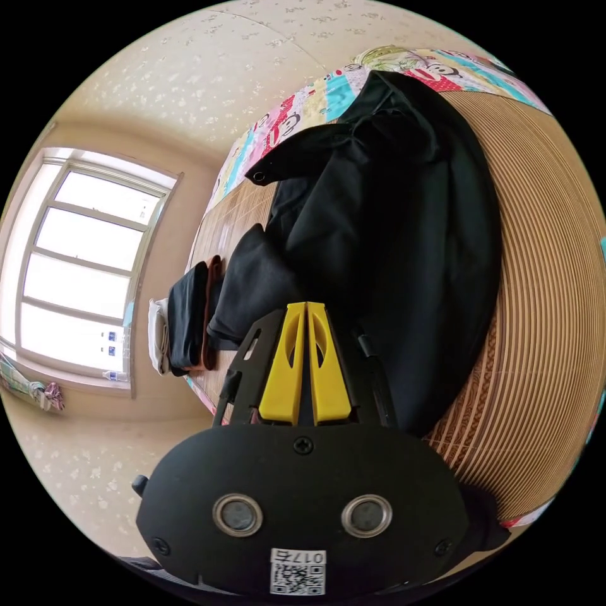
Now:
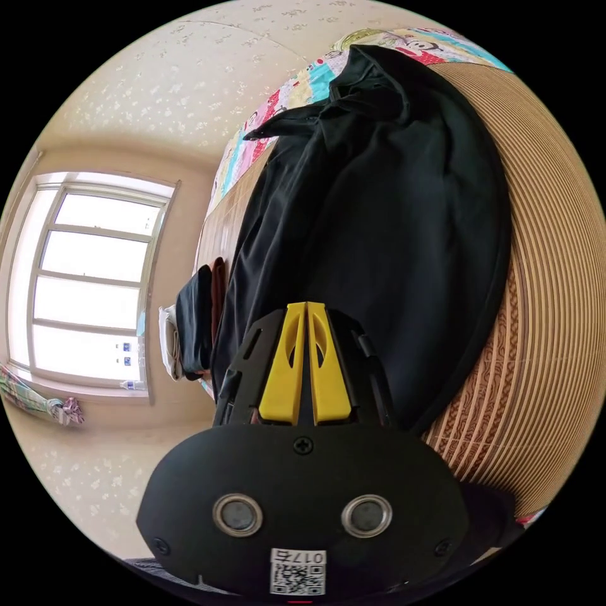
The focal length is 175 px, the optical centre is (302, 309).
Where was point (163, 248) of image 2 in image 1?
[159, 239]
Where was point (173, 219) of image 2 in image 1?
[172, 211]
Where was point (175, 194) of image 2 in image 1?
[176, 186]
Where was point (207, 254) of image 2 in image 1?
[204, 251]
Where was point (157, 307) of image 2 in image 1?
[147, 299]
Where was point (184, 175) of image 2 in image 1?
[187, 167]
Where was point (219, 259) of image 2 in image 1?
[217, 257]
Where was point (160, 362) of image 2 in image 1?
[146, 354]
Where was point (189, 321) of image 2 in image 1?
[181, 316]
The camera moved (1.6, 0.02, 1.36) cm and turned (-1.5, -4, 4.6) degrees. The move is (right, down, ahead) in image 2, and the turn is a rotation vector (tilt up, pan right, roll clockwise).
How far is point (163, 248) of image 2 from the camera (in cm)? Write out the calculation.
Same point in image 1: (159, 239)
Lens distortion: too large to triangulate
Depth by eye ≈ 115.8 cm
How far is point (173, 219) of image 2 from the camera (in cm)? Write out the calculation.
Same point in image 1: (172, 211)
Lens distortion: too large to triangulate
Depth by eye ≈ 118.7 cm
